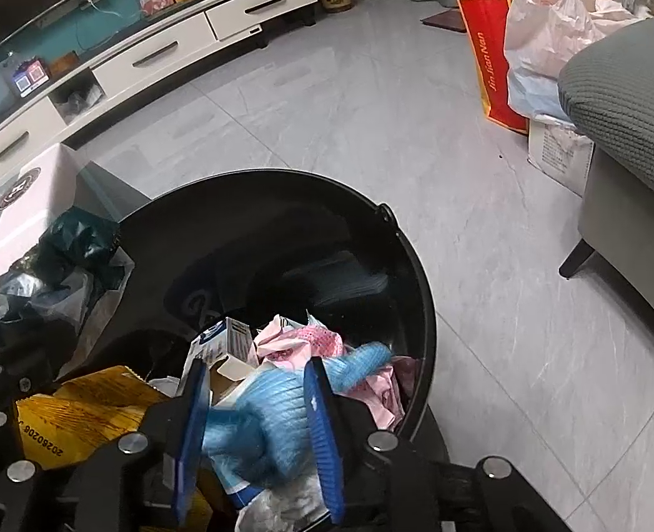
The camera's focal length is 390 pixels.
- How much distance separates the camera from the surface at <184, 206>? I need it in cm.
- roughly 24.1 centimeters
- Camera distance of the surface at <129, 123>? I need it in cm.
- roughly 154.7 centimeters
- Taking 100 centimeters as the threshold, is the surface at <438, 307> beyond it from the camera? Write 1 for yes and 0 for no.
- 0
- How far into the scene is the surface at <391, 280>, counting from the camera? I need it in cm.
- roughly 19.5 centimeters
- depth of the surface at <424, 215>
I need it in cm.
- roughly 77.4 centimeters
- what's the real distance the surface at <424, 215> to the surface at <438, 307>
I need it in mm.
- roughly 222 millimeters
